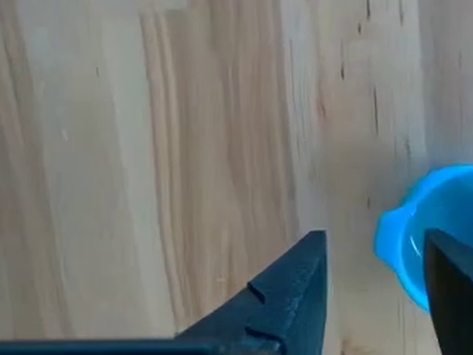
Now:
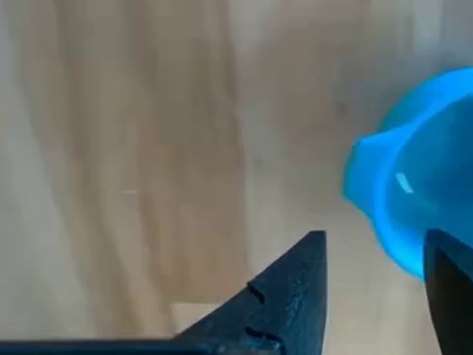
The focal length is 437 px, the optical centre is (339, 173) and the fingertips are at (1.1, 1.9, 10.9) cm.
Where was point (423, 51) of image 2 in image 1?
[419, 160]
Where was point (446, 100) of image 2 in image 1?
[432, 184]
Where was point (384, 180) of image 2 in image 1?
[401, 241]
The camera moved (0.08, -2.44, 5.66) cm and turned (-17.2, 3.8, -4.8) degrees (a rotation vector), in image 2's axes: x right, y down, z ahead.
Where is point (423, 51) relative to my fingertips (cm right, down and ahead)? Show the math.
Same point in image 1: (419, 160)
Lens distortion: small
With the camera's turn undone = (419, 160) rotated by (17.2, -3.8, 4.8) degrees = (399, 30)
Parallax in x = 399 - 423 = -24 px
Pixels from centre = 399 - 339 = 60 px
Depth = (focal length * move right - pixels from centre * move ahead) / parallax = (437 * 0.08 - 60 * 5.66) / (-24) = (34.96 - 339.6) / (-24) = -304.64 / (-24) = 12.7 cm
Right of the camera = (x - centre x) * depth / focal length = (423 - 339) * 12.7 / 437 = 2.4 cm
Down from the camera = (y - centre y) * depth / focal length = (51 - 173) * 12.7 / 437 = -3.5 cm
Offset = (right, down, depth) - fingertips = (2.4, -3.5, 12.7) - (1.1, 1.9, 10.9) = (1.3, -5.4, 1.8) cm
Between the fingers? no
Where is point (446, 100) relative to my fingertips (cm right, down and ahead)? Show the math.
Same point in image 1: (432, 184)
Lens distortion: small
With the camera's turn undone = (432, 184) rotated by (17.2, -3.8, 4.8) degrees = (409, 57)
Parallax in y = 57 - 100 = -43 px
Pixels from centre = 57 - 173 = -116 px
Depth = (focal length * move down - pixels from centre * move ahead) / parallax = (437 * (-2.44) - (-116) * 5.66) / (-43) = (-1066.28 - (-656.56)) / (-43) = -409.72 / (-43) = 9.5 cm
Right of the camera = (x - centre x) * depth / focal length = (446 - 339) * 9.5 / 437 = 2.3 cm
Down from the camera = (y - centre y) * depth / focal length = (100 - 173) * 9.5 / 437 = -1.6 cm
Offset = (right, down, depth) - fingertips = (2.3, -1.6, 9.5) - (1.1, 1.9, 10.9) = (1.2, -3.5, -1.4) cm
Between the fingers? no
